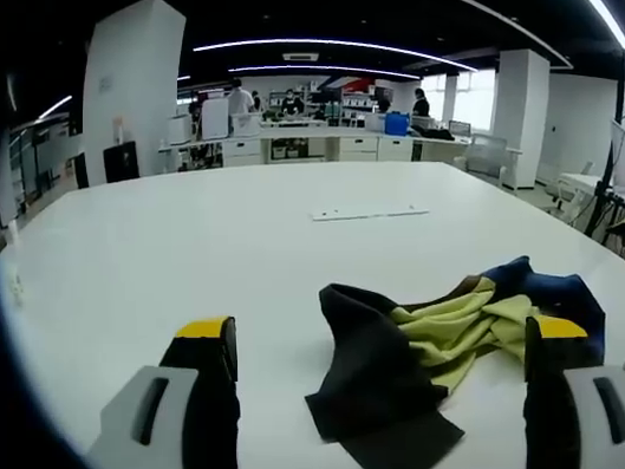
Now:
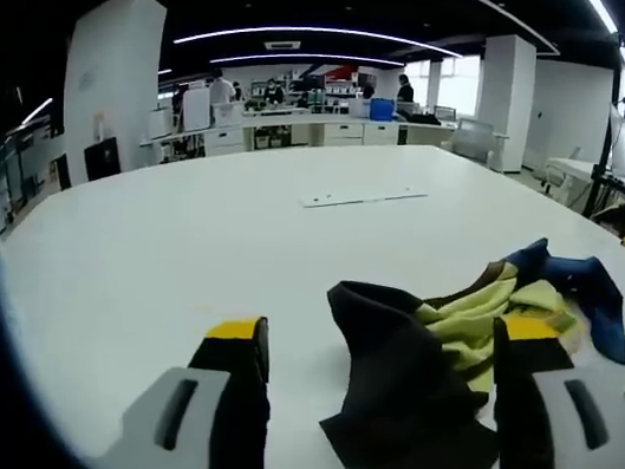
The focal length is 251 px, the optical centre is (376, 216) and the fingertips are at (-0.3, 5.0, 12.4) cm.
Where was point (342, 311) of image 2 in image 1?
[330, 307]
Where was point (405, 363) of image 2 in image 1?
[376, 353]
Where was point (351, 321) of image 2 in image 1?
[336, 316]
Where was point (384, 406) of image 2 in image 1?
[355, 386]
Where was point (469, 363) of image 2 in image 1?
[435, 361]
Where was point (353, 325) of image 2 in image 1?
[338, 319]
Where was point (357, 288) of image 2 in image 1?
[343, 290]
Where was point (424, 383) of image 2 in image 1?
[391, 372]
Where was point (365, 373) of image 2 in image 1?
[343, 361]
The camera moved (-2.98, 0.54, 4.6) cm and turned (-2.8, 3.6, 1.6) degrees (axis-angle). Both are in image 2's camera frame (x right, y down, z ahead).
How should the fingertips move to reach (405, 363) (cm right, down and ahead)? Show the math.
Match in image 1: (376, 353)
Lens distortion: too large to triangulate
Depth by eye ≈ 15.5 cm
Right of the camera ≈ 2.1 cm
Down from the camera ≈ 10.4 cm
From the fingertips = (right, down, depth) - fingertips = (2.1, 10.4, 15.5) - (-0.3, 5.0, 12.4) = (2.4, 5.4, 3.1) cm
Between the fingers? no
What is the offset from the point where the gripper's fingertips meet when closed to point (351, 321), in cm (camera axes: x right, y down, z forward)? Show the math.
Match in image 1: (336, 316)
Lens distortion: small
Corrected for the turn = (336, 316) rotated by (2.8, -3.6, -1.6) degrees = (323, 304)
Shift in x = 323 - 351 = -28 px
Pixels from centre = 323 - 376 = -53 px
Depth = (focal length · move right - pixels from centre · move ahead) / shift = (251 · (-2.98) - (-53) · 4.6) / (-28) = (-747.98 - (-243.8)) / (-28) = -504.18 / (-28) = 18.0 cm
Right of the camera ≈ -2.0 cm
Down from the camera ≈ 8.1 cm
From the fingertips = (right, down, depth) - fingertips = (-2.0, 8.1, 18.0) - (-0.3, 5.0, 12.4) = (-1.7, 3.1, 5.6) cm
Between the fingers? no
